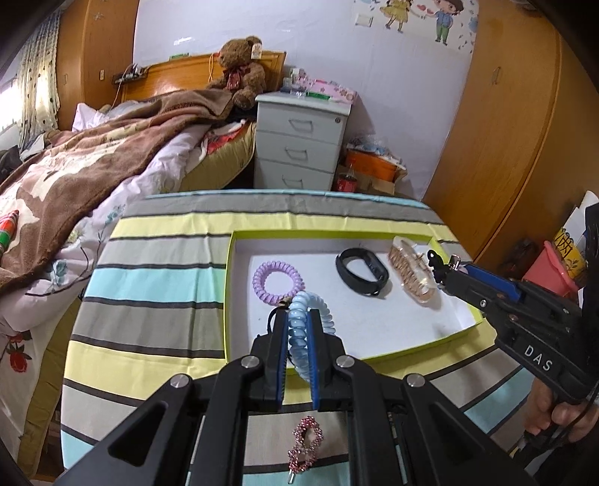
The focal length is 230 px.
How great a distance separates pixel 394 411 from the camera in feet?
0.206

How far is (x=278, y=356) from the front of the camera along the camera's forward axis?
0.083 m

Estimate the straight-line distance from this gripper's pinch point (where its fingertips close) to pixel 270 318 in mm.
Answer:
82

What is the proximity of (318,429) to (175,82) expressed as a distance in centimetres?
191.7

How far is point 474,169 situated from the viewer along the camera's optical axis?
723 mm

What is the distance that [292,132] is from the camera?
2.931ft

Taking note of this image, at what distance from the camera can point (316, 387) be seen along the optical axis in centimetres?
7.0

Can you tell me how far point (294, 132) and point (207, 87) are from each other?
21.96 inches

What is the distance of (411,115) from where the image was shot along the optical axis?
3.452 feet

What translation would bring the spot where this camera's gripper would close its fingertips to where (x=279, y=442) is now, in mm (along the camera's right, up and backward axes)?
(-12, -109, -6)

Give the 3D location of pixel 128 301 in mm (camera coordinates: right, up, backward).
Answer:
(-180, -47, -197)

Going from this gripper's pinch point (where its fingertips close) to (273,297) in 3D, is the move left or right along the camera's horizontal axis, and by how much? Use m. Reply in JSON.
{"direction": "left", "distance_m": 0.021}

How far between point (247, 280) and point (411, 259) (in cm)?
19.1

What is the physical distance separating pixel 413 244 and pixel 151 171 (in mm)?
601

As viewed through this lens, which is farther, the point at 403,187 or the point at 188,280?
the point at 403,187

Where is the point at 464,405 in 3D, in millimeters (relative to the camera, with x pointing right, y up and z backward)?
(181, -160, -157)

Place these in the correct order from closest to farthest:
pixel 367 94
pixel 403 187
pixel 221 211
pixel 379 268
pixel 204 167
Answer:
pixel 379 268, pixel 221 211, pixel 204 167, pixel 367 94, pixel 403 187

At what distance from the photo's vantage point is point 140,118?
830 millimetres

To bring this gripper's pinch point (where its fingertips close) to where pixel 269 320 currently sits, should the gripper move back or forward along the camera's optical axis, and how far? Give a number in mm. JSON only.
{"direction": "forward", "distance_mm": 75}

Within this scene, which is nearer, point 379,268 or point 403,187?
point 379,268

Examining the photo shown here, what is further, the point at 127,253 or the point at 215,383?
the point at 127,253

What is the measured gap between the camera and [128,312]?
188mm

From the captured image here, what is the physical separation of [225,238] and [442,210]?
3.829 feet

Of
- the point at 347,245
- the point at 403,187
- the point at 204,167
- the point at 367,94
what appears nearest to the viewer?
the point at 347,245

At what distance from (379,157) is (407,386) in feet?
4.259

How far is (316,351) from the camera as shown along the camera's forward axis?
84mm

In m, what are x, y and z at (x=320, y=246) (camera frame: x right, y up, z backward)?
(0.030, 0.013, -0.277)
